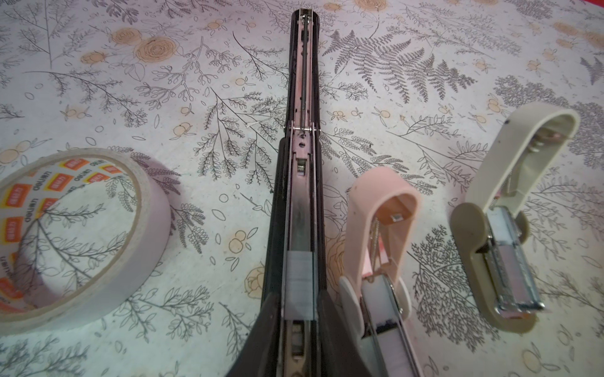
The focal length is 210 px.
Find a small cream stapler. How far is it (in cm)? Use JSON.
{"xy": [489, 223], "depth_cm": 12.3}
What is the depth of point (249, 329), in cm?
11.2
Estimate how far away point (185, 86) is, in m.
0.191
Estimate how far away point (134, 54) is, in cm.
20.7
